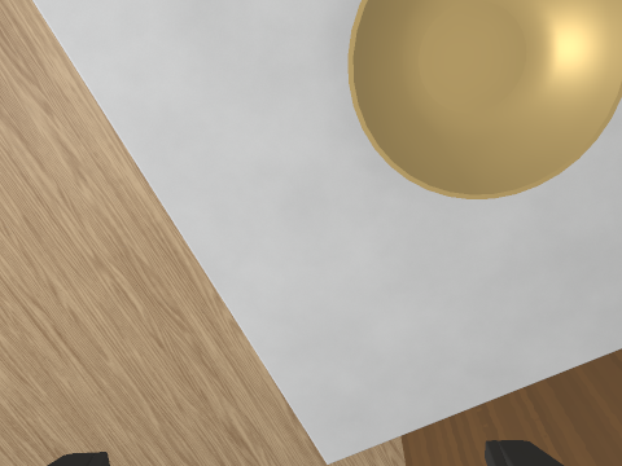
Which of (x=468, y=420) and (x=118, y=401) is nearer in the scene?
(x=468, y=420)

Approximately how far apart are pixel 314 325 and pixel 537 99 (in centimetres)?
21.9

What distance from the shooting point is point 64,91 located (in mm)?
1268

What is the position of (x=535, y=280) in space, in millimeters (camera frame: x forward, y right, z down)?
(405, 163, 34)

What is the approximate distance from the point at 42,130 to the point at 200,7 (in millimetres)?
1096

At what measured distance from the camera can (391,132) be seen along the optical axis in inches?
13.51

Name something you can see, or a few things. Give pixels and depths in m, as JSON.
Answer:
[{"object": "bowl", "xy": [487, 87], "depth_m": 0.354}]

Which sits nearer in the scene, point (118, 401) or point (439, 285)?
point (439, 285)

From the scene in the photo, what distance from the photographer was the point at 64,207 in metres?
1.365

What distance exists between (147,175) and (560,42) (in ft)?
0.903

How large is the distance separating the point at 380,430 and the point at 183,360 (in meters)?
1.133

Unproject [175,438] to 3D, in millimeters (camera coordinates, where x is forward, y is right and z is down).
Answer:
(1598, -374, 570)

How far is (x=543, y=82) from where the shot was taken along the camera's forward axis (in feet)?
1.140

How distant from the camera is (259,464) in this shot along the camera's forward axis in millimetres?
1622

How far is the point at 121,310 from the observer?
4.785 feet

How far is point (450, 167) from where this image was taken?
1.150ft

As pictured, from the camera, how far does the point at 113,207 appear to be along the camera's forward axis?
1.361 metres
